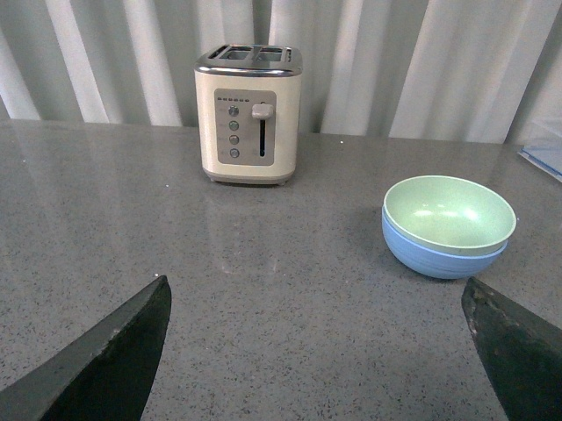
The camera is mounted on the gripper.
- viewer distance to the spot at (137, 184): 55.4 cm.
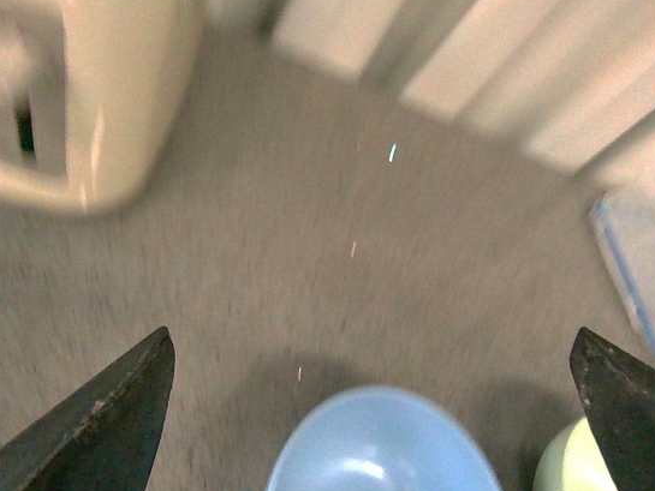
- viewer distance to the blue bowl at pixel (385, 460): 27.3 cm.
